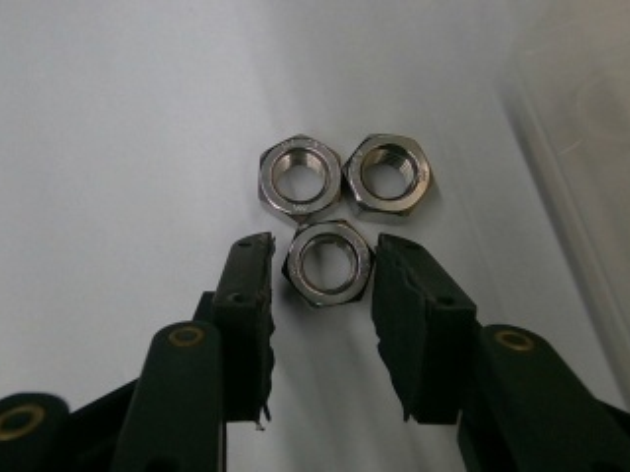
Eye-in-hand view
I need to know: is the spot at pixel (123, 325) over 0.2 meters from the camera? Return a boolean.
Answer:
False
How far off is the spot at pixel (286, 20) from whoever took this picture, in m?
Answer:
0.131 meters
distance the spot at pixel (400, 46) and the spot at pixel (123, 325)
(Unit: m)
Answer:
0.115 meters
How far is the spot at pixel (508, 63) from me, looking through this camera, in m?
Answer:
0.131 meters
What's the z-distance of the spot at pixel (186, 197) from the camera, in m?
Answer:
0.120 meters
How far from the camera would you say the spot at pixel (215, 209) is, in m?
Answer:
0.120 meters
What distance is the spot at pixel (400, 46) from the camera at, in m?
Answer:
0.131 meters
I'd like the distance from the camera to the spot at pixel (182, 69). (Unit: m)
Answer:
0.127 meters
